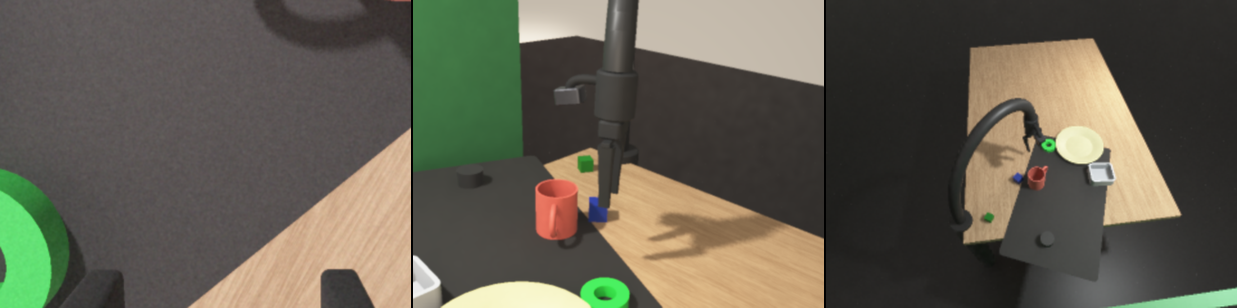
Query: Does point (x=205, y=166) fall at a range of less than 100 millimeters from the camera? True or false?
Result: false
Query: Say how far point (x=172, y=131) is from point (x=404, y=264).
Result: approx. 103 millimeters
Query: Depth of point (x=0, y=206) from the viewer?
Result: approx. 244 millimeters
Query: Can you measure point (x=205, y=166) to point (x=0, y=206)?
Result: approx. 76 millimeters
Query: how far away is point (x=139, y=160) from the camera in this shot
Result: approx. 252 millimeters
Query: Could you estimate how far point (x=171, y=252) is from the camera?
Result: approx. 259 millimeters
